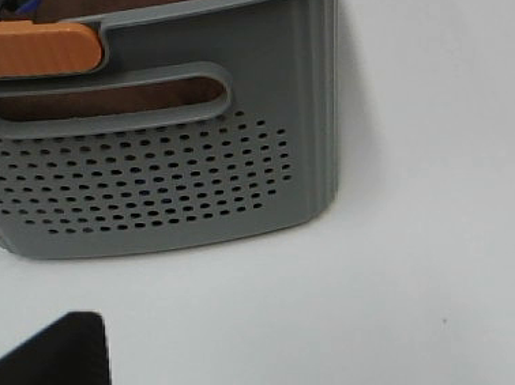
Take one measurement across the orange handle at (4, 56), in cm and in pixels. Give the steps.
True size ≈ 2.4 cm
Opposite edges: (3, 21), (5, 78)
Size in the image = sqrt((5 - 3)^2 + (78 - 21)^2) = 57 px
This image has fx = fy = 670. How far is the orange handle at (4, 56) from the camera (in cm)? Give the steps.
Distance from the camera = focal length * true size / size in the image = 670 * 2.4 / 57 = 28.2 cm
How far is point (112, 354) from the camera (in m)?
0.393
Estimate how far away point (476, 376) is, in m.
0.378
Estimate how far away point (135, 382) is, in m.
0.382
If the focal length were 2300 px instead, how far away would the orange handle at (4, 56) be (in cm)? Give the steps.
Distance from the camera = focal length * true size / size in the image = 2300 * 2.4 / 57 = 96.8 cm
